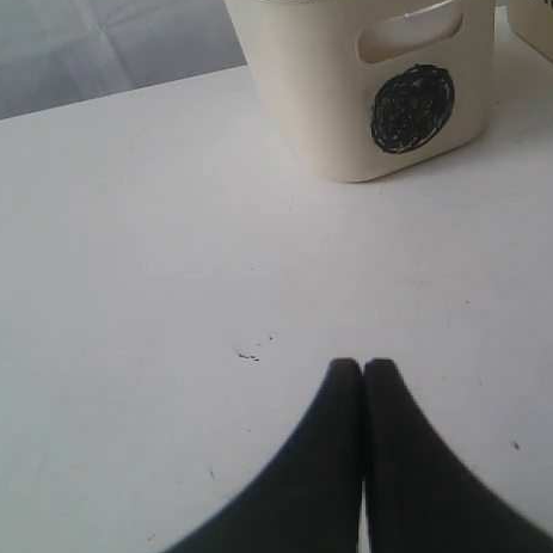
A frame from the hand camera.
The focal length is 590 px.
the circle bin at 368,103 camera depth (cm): 41.4
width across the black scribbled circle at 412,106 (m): 0.069
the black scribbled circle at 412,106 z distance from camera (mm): 430
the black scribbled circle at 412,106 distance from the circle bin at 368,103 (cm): 3.7
